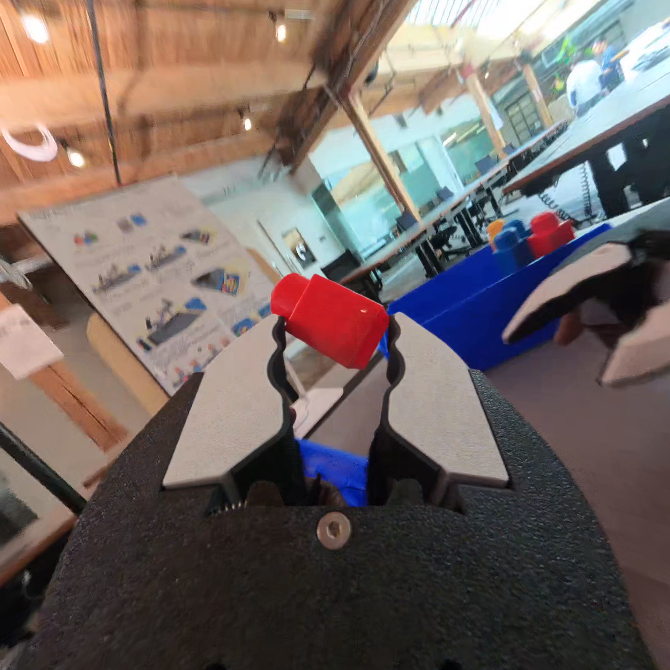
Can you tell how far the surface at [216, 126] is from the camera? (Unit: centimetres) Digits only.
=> 403.0
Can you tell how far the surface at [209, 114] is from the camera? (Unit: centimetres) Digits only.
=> 377.2
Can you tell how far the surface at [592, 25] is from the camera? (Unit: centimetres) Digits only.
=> 420.7
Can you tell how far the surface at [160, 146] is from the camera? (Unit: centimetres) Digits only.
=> 375.2
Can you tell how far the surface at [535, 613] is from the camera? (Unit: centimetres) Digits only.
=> 4.1
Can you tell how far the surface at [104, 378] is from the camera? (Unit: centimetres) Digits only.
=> 488.2
